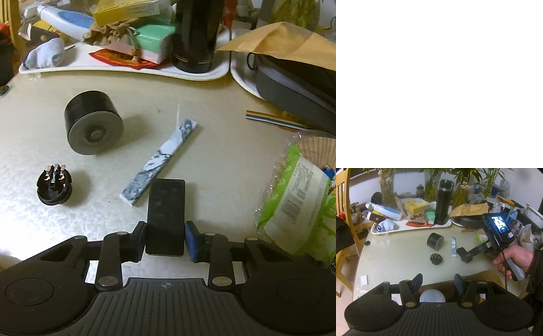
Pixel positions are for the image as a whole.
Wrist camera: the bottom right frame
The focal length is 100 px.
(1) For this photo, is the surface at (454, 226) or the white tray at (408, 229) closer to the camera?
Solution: That's the white tray at (408, 229).
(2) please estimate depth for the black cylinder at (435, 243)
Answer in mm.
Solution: Depth: 329 millimeters.
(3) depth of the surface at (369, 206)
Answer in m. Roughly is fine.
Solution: I'd estimate 0.35 meters.
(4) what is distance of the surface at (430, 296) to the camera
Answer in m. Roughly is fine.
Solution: About 0.19 meters from the camera.
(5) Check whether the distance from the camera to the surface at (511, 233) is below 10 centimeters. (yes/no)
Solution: no
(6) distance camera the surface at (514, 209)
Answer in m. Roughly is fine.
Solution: The depth is 0.57 meters.
